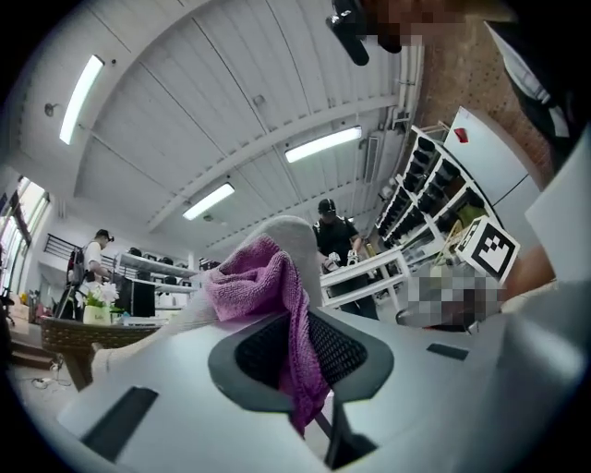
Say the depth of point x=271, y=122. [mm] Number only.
1687
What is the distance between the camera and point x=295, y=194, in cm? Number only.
328.6
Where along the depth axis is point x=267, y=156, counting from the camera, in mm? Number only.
2186
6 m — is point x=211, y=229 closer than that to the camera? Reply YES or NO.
YES
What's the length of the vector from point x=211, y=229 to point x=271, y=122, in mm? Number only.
2997
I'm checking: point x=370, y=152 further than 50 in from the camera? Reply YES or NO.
YES
